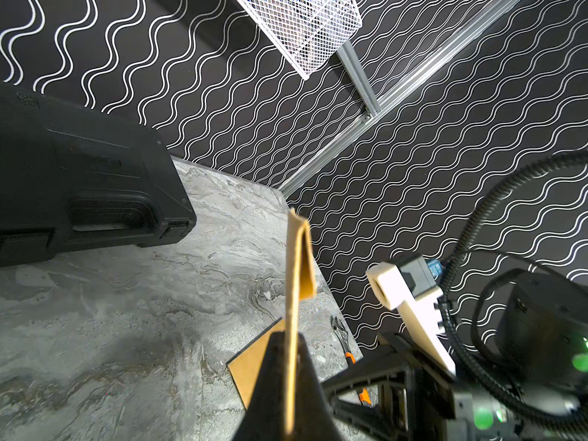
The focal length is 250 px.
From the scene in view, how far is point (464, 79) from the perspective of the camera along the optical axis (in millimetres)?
671

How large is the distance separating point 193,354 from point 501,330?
0.346 m

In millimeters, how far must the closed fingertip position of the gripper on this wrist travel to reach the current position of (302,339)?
8

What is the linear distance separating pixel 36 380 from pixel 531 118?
3.095ft

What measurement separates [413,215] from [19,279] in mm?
772

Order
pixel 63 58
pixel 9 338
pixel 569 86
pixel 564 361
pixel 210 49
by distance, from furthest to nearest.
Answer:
pixel 569 86, pixel 210 49, pixel 63 58, pixel 9 338, pixel 564 361

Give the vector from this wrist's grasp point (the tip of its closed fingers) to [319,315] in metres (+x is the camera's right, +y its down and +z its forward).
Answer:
(0.066, 0.179, 0.546)

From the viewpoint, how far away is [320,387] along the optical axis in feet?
0.231

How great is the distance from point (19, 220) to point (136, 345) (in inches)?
6.57

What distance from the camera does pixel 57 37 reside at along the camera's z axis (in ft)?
1.011

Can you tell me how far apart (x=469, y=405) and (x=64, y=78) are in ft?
1.928

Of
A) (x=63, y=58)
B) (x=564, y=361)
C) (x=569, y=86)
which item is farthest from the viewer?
(x=569, y=86)

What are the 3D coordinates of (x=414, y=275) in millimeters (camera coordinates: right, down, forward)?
(110, 46, 229)

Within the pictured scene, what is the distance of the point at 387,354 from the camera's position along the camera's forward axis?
24.0 centimetres

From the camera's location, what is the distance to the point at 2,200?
0.670 ft

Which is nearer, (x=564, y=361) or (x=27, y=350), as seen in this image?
(x=564, y=361)

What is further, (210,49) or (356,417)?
(210,49)

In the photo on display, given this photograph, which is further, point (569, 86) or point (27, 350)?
point (569, 86)

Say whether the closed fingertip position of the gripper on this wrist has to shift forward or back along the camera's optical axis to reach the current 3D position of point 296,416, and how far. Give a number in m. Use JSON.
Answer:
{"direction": "back", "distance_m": 0.036}

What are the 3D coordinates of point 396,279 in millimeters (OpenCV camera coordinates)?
(92, 49, 226)

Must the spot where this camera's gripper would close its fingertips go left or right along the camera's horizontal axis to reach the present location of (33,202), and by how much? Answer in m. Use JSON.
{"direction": "left", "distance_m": 0.237}

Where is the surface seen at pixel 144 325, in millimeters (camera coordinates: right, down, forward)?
(-185, 120, 307)

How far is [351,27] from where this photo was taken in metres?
0.354

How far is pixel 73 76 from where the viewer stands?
34.8cm

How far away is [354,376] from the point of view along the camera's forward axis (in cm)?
22.8

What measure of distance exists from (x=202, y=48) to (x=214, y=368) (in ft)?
1.561

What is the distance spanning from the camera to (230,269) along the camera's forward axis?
477mm
